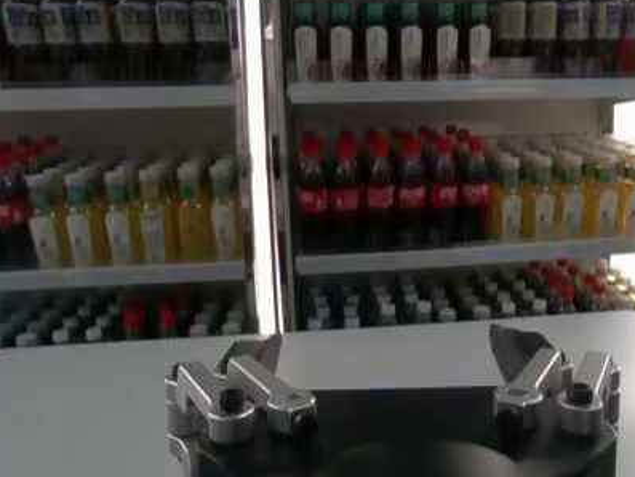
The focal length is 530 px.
The z-distance from the camera to point x=189, y=132 is five feet.
The camera sees point x=570, y=292 at a depth of four feet.
From where the picture was taken, point x=344, y=309 is about four feet away.
The additional distance from the camera to point x=32, y=141, beyond point x=160, y=418, is three feet.
Straight-line distance, point x=160, y=418 to point x=32, y=141: four feet.
